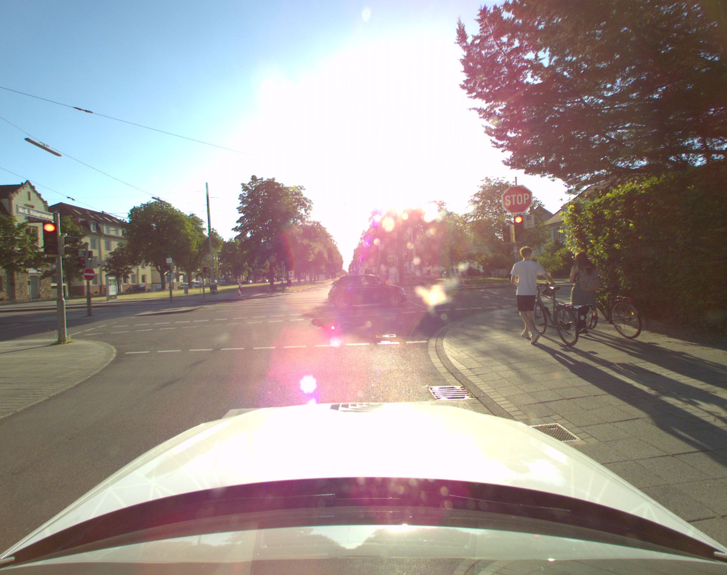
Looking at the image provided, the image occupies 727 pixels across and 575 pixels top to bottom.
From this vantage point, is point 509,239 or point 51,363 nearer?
point 51,363

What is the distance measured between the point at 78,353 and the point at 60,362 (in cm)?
93

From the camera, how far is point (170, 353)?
22.5 ft

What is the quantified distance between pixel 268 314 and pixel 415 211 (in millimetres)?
23816

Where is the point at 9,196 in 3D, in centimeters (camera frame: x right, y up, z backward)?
(-4980, 1262, -4407)

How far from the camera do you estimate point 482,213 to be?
3603 cm

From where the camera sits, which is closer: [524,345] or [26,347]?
[524,345]

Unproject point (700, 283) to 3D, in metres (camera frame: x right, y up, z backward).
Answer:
(5.64, 0.06, -5.73)

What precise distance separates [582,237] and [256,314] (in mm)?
11369

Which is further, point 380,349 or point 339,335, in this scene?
point 339,335

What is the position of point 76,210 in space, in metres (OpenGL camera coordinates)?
(-55.81, 14.82, -61.33)

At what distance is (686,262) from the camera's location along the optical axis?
5.80 m

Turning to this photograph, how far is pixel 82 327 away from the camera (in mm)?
11813

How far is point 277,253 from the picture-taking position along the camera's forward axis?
134 feet

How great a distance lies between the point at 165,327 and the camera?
10.8 metres

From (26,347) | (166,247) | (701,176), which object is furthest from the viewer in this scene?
(166,247)

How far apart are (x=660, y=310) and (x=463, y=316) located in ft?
17.4

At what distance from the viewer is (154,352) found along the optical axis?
6.99m

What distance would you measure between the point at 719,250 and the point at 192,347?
390 inches

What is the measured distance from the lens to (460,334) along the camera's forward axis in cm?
792

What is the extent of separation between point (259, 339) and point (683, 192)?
885 cm

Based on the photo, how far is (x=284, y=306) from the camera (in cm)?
1624

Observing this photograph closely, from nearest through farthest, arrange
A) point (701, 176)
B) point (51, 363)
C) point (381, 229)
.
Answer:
point (701, 176)
point (51, 363)
point (381, 229)
